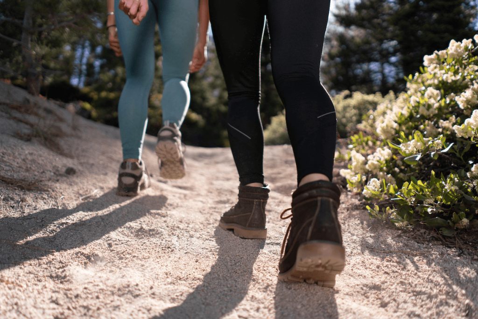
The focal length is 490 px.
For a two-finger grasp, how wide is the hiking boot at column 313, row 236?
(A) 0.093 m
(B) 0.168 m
(A) 0.093 m
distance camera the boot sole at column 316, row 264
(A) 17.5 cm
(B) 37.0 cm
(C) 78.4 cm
(C) 78.4 cm
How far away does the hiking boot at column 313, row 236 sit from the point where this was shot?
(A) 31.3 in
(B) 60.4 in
(A) 31.3 in
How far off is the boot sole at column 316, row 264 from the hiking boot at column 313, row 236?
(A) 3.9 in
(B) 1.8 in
(B) 1.8 in
